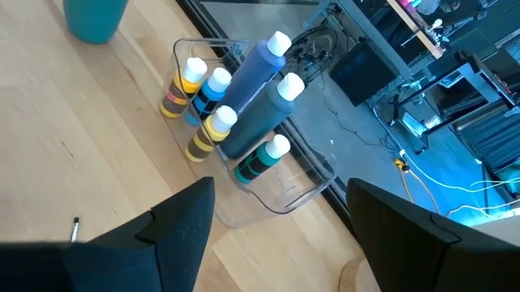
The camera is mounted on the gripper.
If the bottle at 271,108 stays put and the teal cup at 93,15 is nudged so they touch, which way is the teal cup at 93,15 nudged, left or right, as the camera sees it?
Answer:
right
If this photo were flipped top-to-bottom, on which side would the teal cup at 93,15 appear, right or left?
Answer:
left
